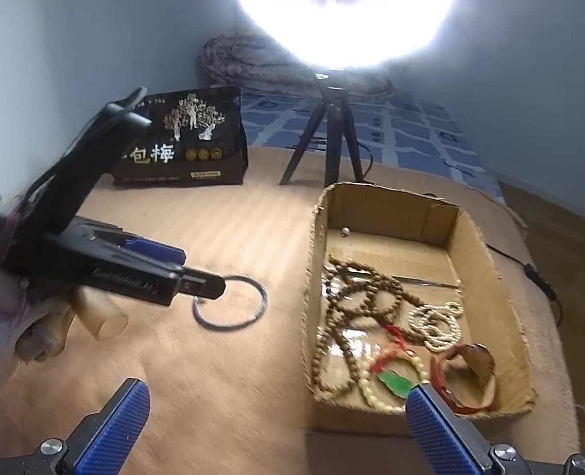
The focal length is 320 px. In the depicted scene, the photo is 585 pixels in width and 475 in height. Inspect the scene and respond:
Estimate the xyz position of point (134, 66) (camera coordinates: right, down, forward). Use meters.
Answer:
(-0.470, -0.555, 0.792)

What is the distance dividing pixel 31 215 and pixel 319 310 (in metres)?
0.234

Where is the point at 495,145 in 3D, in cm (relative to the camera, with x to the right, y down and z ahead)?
(110.2, -54.9, 142.6)

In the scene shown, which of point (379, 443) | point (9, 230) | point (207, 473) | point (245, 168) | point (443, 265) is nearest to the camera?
point (9, 230)

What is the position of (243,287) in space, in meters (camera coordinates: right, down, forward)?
(-0.049, 0.049, 0.309)

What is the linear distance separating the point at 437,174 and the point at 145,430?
64.6cm

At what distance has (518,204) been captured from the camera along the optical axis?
1.315m

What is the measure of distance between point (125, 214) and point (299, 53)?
12.91 inches

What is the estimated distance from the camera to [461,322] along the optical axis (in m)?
0.275

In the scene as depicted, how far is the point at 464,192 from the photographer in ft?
1.723

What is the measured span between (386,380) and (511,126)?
5.673ft

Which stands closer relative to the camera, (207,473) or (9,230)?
(9,230)

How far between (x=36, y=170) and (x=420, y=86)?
1.615m

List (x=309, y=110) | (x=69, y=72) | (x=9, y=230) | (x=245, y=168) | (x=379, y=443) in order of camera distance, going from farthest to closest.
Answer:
(x=309, y=110) > (x=69, y=72) > (x=245, y=168) > (x=379, y=443) > (x=9, y=230)

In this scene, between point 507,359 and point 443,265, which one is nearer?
point 507,359

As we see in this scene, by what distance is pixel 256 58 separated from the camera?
3.424 feet

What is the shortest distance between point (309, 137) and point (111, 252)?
1.146ft

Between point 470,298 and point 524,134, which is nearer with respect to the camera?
point 470,298

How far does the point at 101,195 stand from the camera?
1.548ft

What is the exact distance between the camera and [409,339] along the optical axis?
0.846ft

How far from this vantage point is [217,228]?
0.392 meters

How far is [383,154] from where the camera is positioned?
66.7cm

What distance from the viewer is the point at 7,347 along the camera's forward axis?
130mm
